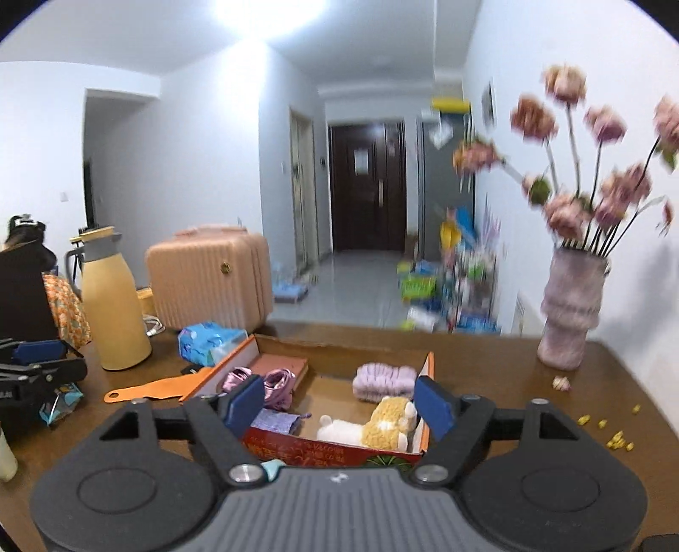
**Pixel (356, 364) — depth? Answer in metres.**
0.538m.

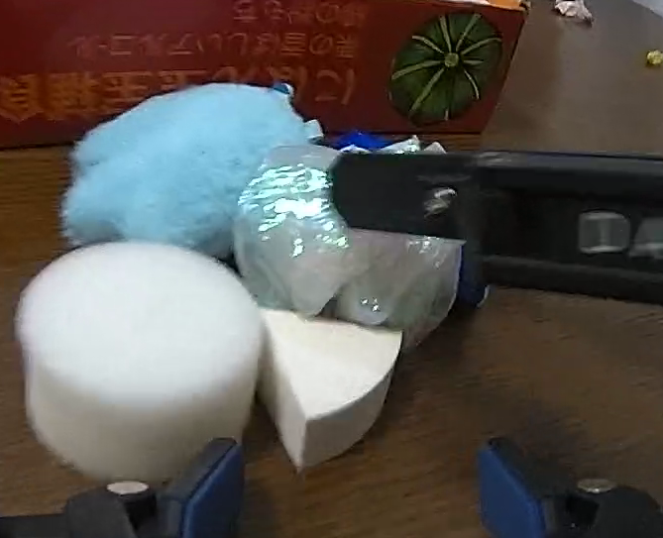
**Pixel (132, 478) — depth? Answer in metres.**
0.165m.

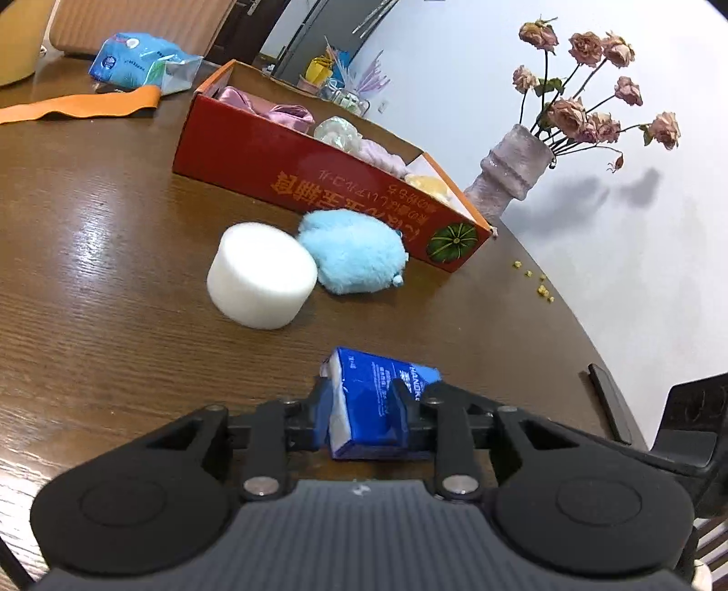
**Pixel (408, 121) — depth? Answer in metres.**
1.518m.

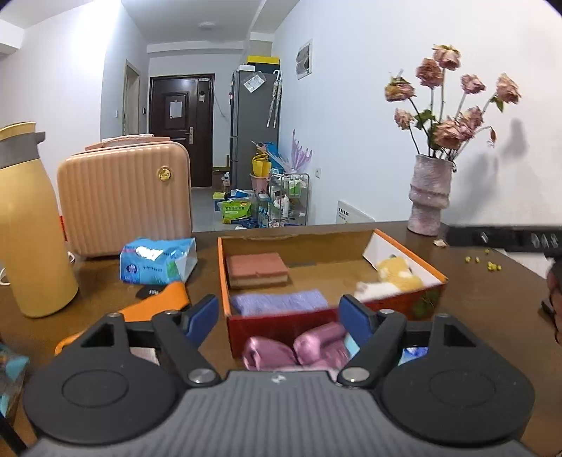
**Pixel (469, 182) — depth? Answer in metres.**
0.730m.

